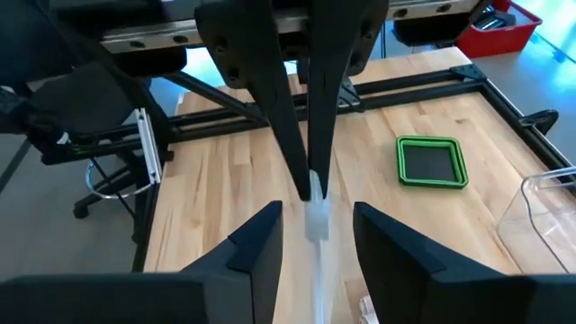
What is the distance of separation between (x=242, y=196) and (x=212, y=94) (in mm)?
212

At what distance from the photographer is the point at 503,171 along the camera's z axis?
0.52m

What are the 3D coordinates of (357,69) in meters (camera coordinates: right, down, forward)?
(0.032, -0.047, 0.145)

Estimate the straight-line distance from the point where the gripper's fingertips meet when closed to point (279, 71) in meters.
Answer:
0.06

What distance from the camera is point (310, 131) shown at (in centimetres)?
11.4

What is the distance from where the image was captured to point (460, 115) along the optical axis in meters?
0.62

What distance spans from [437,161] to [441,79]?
0.852 ft

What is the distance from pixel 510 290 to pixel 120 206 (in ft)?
5.65

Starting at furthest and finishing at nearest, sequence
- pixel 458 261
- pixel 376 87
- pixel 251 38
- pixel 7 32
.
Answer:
1. pixel 7 32
2. pixel 376 87
3. pixel 251 38
4. pixel 458 261

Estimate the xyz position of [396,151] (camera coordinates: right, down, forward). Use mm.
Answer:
(202, -23, 569)

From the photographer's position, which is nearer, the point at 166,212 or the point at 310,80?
the point at 310,80

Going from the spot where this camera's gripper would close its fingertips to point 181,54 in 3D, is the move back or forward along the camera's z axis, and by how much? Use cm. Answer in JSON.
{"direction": "forward", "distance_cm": 4.9}

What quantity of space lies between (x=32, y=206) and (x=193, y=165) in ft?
5.02

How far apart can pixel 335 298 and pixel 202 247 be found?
231 millimetres

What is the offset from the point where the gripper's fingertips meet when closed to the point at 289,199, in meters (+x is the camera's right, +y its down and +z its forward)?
(-0.018, 0.048, 0.423)

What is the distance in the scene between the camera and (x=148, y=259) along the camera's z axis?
484 millimetres

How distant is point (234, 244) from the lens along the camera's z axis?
7.1 centimetres

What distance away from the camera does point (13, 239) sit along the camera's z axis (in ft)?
4.67

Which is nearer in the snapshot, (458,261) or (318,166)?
(458,261)

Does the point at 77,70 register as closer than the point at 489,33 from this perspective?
Yes

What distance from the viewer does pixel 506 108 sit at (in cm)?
60.1

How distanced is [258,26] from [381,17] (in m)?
0.05

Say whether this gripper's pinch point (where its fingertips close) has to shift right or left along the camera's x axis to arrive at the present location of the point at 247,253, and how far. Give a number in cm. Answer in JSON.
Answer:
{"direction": "left", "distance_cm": 2.1}

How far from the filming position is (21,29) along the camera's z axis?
109.8 cm

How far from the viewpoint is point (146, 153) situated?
0.59 meters

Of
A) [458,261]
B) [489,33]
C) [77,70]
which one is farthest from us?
[489,33]

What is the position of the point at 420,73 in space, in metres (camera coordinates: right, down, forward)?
(0.316, -0.224, 0.719)
